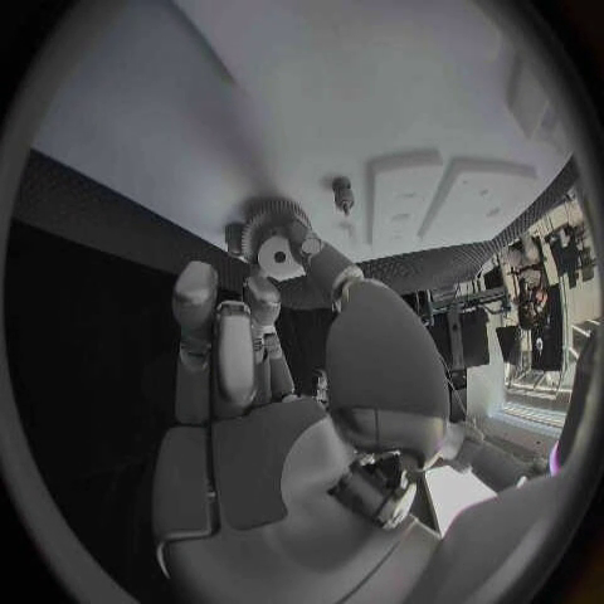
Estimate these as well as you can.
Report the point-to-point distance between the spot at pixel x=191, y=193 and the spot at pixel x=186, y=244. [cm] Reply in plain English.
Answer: My estimate is 8.3 cm.
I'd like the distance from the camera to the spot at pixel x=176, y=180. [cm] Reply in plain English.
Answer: I'd say 8.5 cm.
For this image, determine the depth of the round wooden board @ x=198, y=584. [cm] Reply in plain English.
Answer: I don't see a round wooden board.
